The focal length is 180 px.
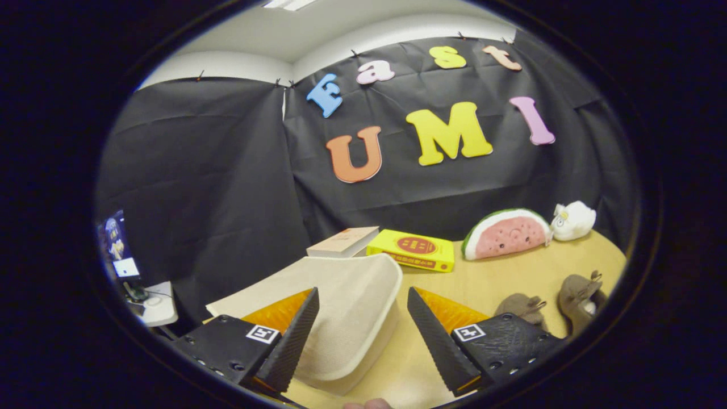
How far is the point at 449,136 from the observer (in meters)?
0.724

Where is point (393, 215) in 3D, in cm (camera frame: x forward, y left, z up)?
(88.5, -11.8, -4.4)

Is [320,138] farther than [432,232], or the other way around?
[320,138]

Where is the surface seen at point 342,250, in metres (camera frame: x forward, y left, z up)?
(0.525, 0.079, -0.146)

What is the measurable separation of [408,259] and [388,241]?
0.097 meters

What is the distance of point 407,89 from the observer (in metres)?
0.739

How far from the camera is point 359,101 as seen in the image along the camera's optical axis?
2.806ft

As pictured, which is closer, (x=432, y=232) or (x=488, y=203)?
(x=488, y=203)

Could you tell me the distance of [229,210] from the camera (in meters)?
0.720

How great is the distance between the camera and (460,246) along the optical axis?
1.942 ft

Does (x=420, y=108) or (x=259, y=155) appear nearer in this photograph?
(x=420, y=108)

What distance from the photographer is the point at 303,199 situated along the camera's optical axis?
3.464 feet

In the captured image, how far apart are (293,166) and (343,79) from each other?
71.3 centimetres

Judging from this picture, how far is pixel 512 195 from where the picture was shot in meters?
0.636

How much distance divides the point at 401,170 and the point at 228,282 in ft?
3.598

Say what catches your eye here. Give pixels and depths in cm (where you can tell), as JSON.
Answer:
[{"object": "cream storage box", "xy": [346, 318]}, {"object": "small lit screen", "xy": [116, 244]}, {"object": "tan book", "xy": [343, 241], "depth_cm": 61.5}, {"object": "white stand", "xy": [159, 307]}, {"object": "tabletop", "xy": [511, 278], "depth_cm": 31.2}, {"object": "watermelon-slice plush", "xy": [505, 234], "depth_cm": 41.8}]

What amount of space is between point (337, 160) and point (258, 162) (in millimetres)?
466

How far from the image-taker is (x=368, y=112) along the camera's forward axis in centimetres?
85.7
